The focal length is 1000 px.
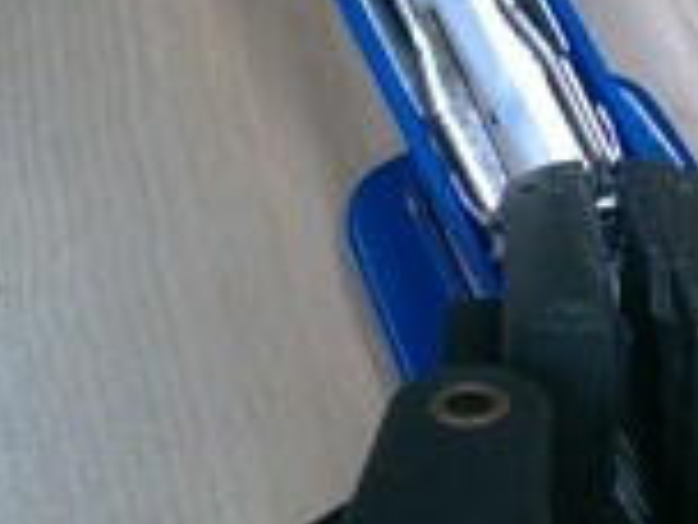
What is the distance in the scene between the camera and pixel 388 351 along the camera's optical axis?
5.60 inches

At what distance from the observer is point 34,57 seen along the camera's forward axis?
16.4 centimetres

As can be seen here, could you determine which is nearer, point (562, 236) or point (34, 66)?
point (562, 236)

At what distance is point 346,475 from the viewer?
139 mm

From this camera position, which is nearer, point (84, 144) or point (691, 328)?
point (691, 328)

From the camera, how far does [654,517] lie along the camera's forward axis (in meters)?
0.08

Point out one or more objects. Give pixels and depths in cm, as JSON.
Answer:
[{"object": "white pusher", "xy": [512, 80], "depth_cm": 10.0}]

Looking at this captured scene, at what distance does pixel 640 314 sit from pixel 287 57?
8.7 cm

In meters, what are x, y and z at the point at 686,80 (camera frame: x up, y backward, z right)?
(0.028, -0.147, 0.052)

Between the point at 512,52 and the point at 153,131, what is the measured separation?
0.07m

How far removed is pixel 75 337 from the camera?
0.15m

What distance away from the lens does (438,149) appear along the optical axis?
0.10 meters

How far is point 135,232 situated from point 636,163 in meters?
0.08

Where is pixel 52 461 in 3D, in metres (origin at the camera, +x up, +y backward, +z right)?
(-0.027, -0.146, -0.039)

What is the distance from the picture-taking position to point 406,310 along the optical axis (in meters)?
0.13

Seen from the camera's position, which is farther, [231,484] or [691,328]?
[231,484]

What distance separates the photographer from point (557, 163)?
0.318ft

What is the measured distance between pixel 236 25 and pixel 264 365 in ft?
0.18
